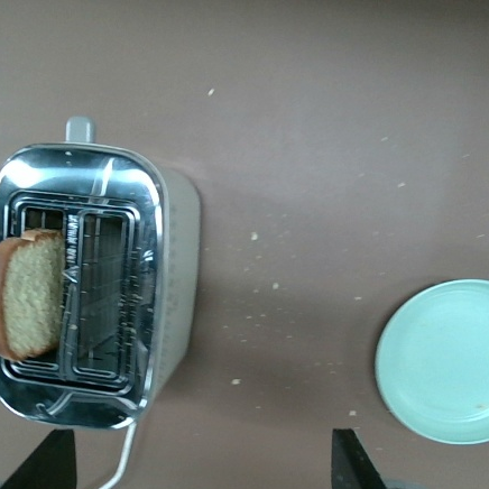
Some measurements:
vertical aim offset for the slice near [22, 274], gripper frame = Up by 1.8 in.
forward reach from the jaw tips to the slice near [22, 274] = 7.3 in.
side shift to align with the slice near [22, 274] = Left by 6.2 in.
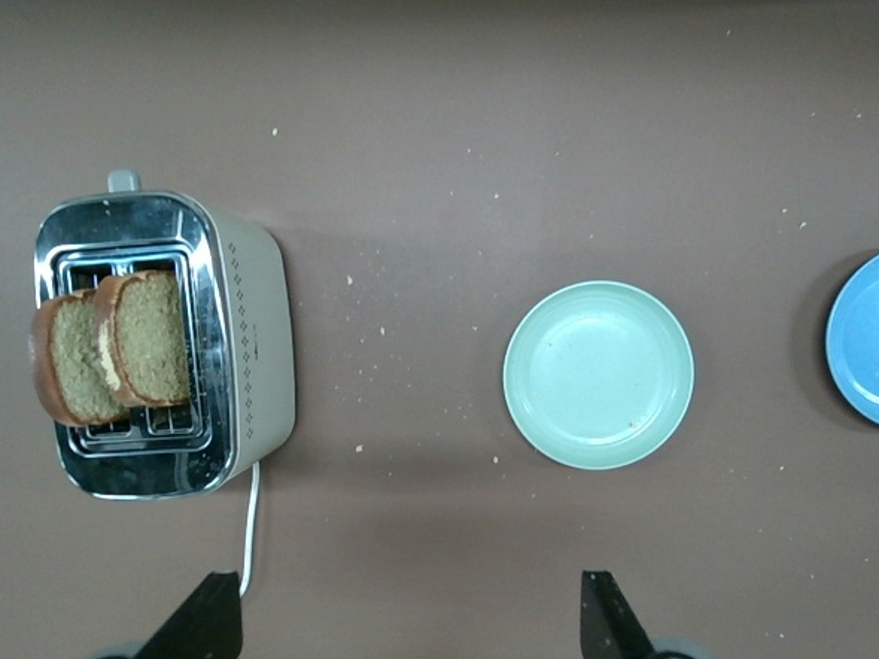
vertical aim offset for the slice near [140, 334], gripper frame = Up by 2.4 in.
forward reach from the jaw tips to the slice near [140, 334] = 11.0 in.
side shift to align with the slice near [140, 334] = Left by 8.9 in.
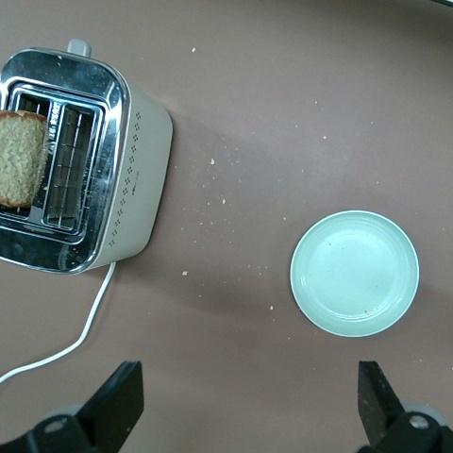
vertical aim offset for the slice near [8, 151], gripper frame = Up by 5.0 in.
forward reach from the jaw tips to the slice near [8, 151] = 9.2 in.
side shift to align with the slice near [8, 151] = Left by 10.8 in.
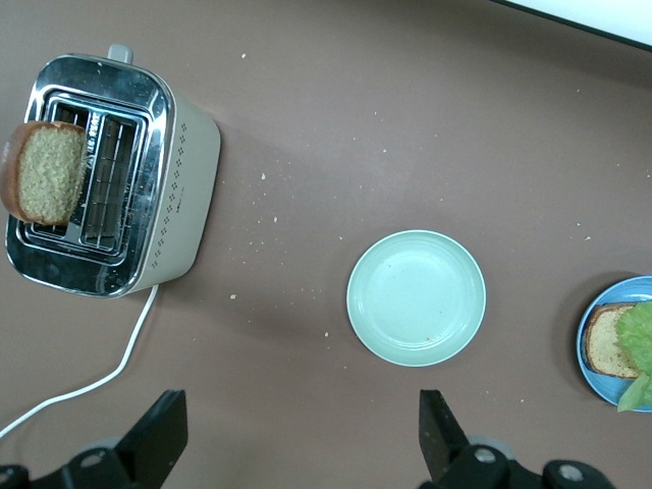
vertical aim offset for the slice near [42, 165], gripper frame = Up by 4.9 in.
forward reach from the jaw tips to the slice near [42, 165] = 9.1 in.
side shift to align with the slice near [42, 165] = Left by 10.7 in.
